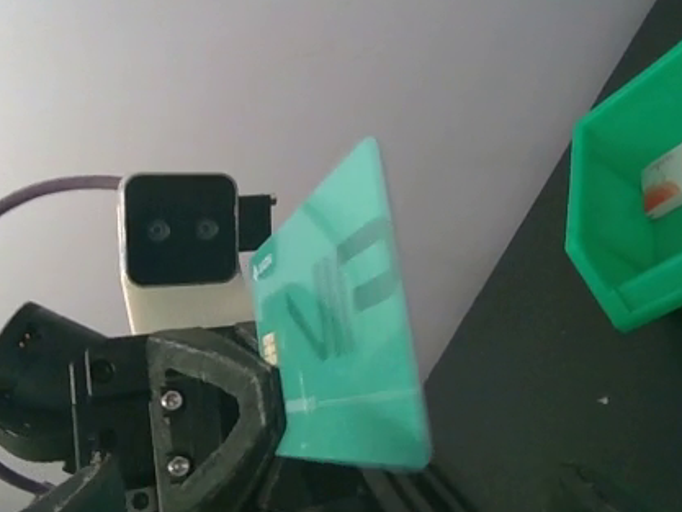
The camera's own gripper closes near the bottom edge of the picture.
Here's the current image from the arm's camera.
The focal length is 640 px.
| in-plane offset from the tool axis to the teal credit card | 0.0 centimeters left; 0.8 centimeters up |
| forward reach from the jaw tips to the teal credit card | 3.9 centimeters |
